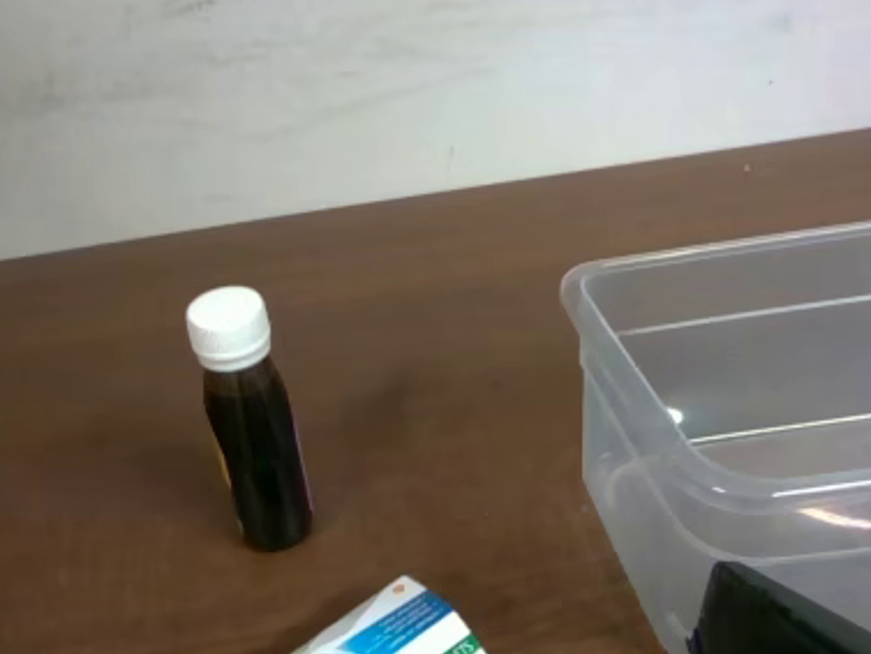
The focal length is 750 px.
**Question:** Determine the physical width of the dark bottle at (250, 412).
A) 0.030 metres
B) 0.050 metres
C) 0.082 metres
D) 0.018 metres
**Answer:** A

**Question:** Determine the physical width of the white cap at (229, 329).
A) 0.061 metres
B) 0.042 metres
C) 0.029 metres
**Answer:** C

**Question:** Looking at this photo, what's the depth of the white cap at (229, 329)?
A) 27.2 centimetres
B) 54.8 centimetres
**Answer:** A

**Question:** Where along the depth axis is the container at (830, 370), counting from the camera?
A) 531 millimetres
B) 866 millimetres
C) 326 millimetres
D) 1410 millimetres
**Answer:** C

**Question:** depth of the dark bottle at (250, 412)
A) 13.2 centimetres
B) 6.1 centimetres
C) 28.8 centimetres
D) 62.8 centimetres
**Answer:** C

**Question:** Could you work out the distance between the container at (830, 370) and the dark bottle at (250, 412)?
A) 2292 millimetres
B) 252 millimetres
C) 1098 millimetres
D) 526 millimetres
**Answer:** B

